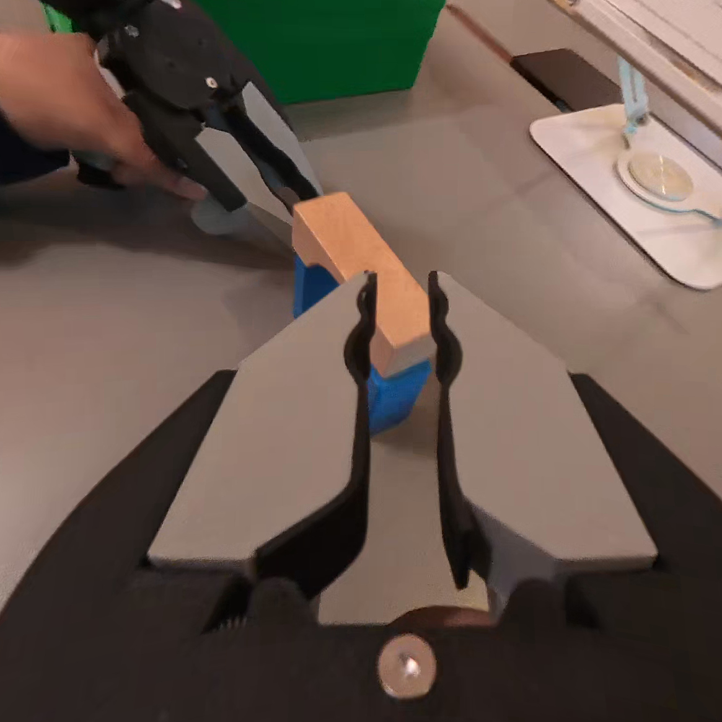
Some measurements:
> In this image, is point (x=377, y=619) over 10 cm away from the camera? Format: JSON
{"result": true}
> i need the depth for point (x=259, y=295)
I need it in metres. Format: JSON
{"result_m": 0.319}
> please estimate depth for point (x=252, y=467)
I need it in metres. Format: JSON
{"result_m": 0.079}
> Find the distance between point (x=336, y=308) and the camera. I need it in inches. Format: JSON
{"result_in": 4.5}
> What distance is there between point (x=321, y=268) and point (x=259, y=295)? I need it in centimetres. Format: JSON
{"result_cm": 7.5}
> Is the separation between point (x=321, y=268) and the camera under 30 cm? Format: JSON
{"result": true}
